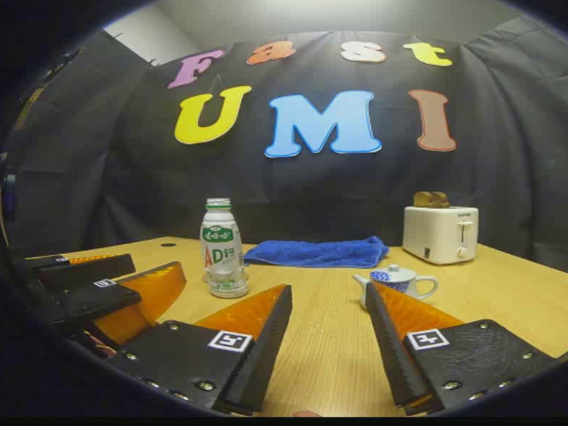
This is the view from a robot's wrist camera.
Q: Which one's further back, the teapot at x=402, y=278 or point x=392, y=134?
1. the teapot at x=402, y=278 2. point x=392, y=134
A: 2
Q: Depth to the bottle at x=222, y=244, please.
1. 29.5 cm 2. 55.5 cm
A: 1
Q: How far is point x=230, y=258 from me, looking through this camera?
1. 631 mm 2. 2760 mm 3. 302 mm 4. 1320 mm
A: 3
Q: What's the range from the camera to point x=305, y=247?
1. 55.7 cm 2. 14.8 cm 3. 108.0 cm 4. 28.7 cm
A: 1
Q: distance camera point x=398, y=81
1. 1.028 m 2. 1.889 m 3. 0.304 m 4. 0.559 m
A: 4
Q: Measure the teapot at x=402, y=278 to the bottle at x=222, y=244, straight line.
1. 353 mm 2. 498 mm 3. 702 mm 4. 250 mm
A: 4
